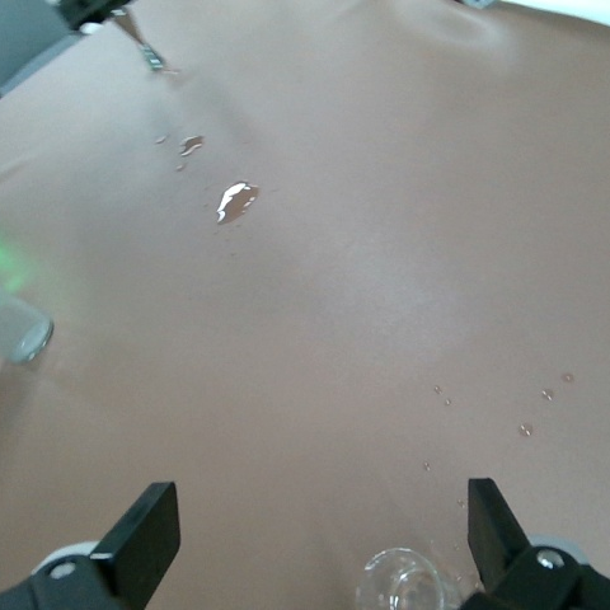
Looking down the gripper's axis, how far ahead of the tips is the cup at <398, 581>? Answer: 14.3 cm
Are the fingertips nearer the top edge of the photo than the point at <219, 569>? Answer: Yes
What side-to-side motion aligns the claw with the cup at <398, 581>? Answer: Right by 3.9 cm
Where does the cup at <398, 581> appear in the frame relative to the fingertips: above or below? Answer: Below
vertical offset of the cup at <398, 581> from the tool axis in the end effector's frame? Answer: Down by 13.9 cm
